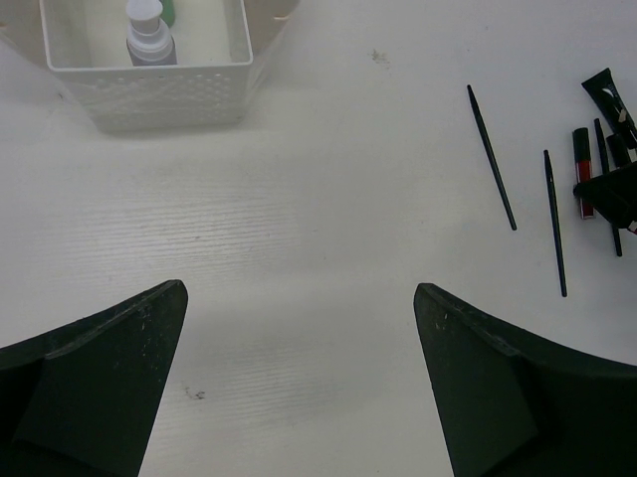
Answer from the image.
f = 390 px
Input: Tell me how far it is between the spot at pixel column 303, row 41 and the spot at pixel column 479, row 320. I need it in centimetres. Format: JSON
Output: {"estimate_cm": 34.5}
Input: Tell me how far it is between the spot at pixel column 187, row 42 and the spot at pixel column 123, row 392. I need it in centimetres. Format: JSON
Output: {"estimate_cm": 32.6}
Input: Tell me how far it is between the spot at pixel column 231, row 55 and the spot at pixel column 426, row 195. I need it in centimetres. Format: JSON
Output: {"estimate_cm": 22.4}
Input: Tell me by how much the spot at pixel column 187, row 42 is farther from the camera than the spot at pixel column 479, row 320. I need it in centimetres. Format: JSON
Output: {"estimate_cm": 23.6}
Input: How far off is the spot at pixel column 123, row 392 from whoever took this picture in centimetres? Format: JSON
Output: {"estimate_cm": 10.3}
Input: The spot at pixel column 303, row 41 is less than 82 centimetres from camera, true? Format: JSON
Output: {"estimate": true}
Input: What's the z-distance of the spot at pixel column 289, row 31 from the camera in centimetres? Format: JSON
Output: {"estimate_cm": 36.5}
